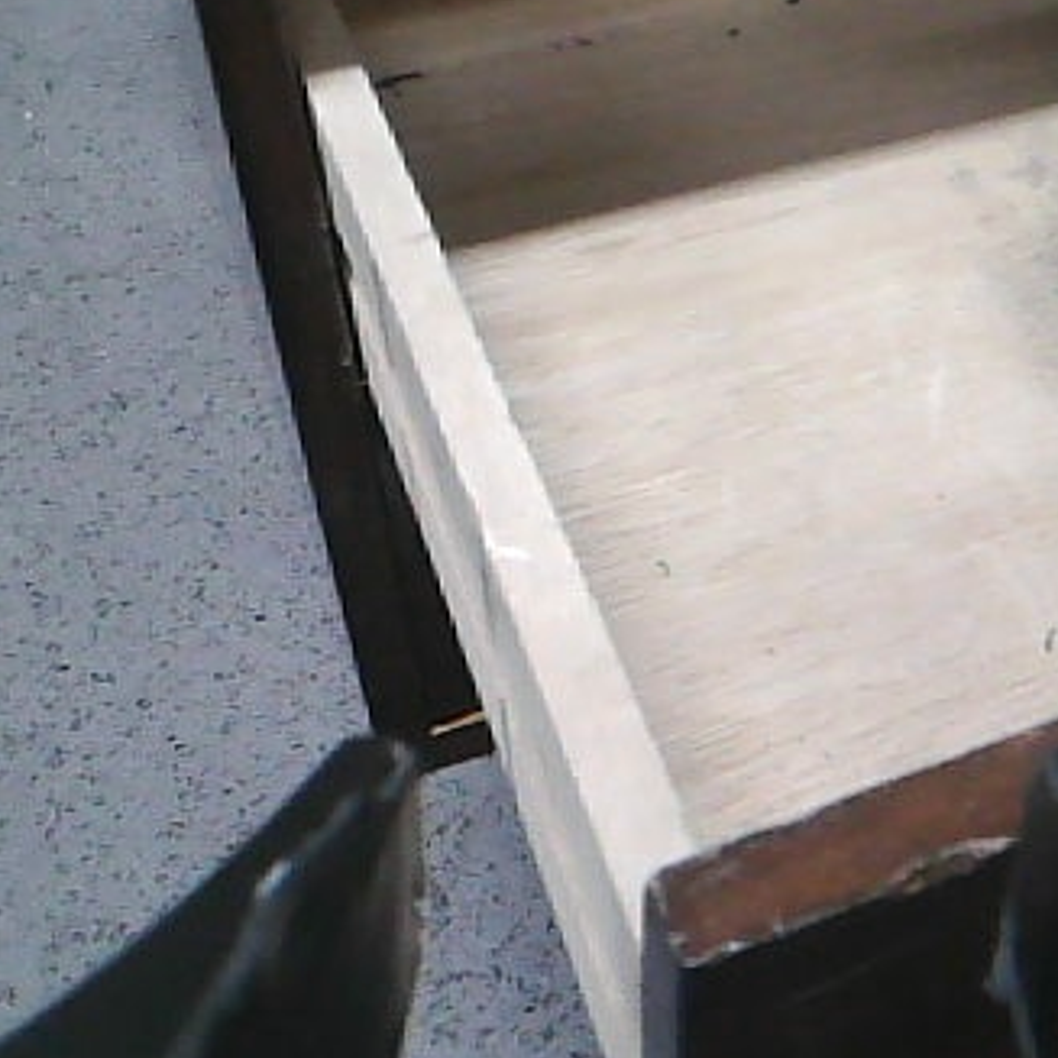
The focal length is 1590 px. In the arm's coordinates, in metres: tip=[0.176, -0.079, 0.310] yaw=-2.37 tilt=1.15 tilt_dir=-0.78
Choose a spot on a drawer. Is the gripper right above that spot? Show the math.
Drawer: pixel (962, 321)
Going straight down, the gripper lands at: (720, 1036)
Error right in the picture: about 0.044 m
Error up in the picture: about 0.166 m
Picture right, in the arm's axes = (cos(yaw), sin(yaw)) = (cos(-2.37), sin(-2.37)) = (-0.717, -0.697)
Picture up, in the arm's axes = (-sin(yaw), cos(yaw)) = (0.697, -0.717)
Move = error right * picture right + error up * picture up = 0.044 * (-0.717, -0.697) + 0.166 * (0.697, -0.717) = (0.084, -0.150) m
New position = tip + move = (0.176, -0.079) + (0.084, -0.150) = (0.260, -0.229) m
Length of the move = sqrt(0.084^2 + (-0.150)^2) = 0.172 m
Lined up (within 0.02 m)? 0.172 >= 0.02, so no
